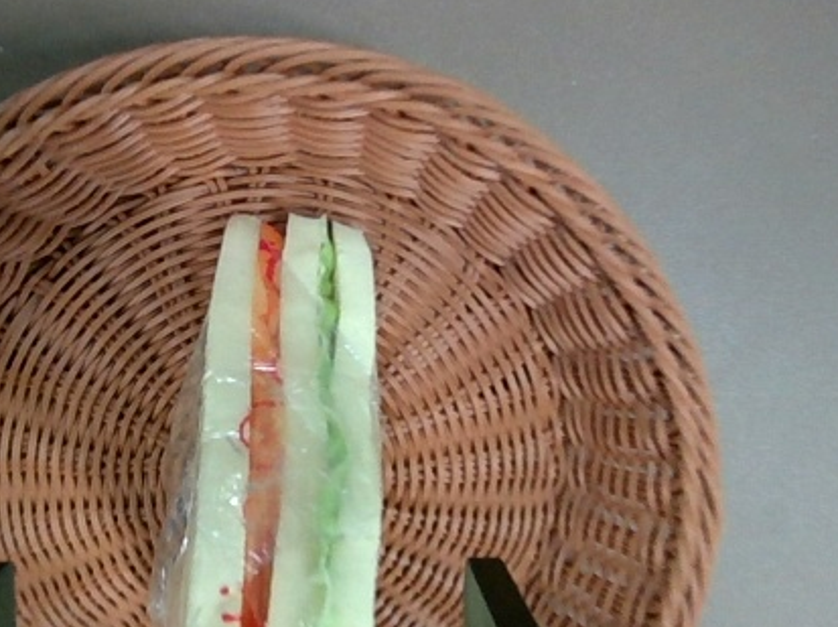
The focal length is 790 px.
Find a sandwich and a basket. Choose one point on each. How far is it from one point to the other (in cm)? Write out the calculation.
Sandwich: at (274, 603), depth ≈ 18.4 cm
Basket: at (5, 325), depth ≈ 27.0 cm
Gap across the image ≈ 11.6 cm
Depth gap = 27.0 − 18.4 = 8.6 cm
Straight-line distance = √(gap across the image² + depth gap²) = √(11.6² + 8.6²) = 14.4 cm
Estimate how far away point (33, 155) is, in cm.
23.0
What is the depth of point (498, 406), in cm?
28.1
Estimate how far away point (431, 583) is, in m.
0.287
